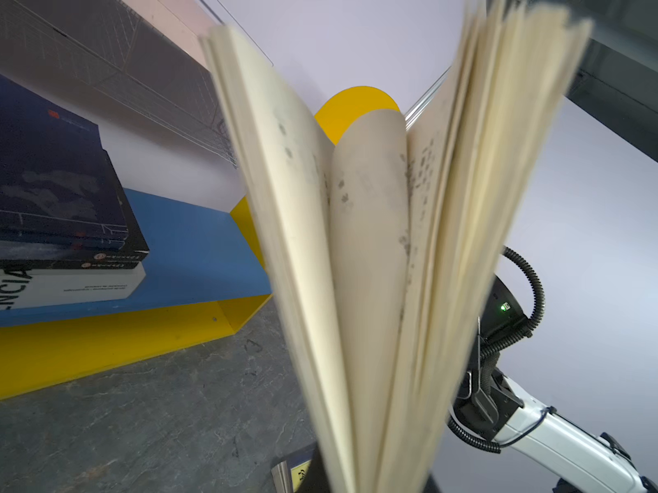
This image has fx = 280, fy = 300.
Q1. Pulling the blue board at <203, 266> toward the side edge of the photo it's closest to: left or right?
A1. left

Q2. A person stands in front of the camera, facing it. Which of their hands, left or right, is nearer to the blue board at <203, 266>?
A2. right

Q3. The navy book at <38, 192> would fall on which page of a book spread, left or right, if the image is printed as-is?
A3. left

